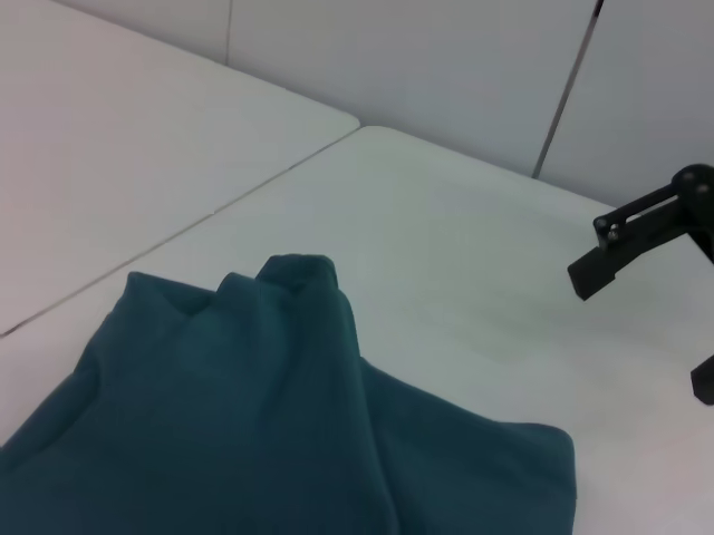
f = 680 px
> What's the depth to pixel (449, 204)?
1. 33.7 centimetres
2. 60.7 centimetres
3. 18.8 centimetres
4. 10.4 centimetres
2.
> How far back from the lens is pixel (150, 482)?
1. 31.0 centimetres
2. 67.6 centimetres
1.
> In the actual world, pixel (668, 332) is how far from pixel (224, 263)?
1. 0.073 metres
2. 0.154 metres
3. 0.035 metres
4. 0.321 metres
4.
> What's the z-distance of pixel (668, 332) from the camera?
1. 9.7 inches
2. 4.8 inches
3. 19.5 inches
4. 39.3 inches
3.
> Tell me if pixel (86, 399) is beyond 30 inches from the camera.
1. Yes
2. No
2.
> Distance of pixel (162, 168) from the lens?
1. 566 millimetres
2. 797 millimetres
1.
